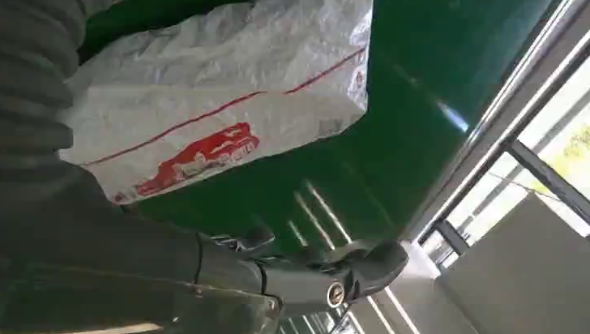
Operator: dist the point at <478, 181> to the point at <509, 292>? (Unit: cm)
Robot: about 88 centimetres
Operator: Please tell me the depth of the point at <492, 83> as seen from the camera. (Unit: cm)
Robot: about 67 centimetres
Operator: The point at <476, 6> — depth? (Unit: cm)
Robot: about 49 centimetres
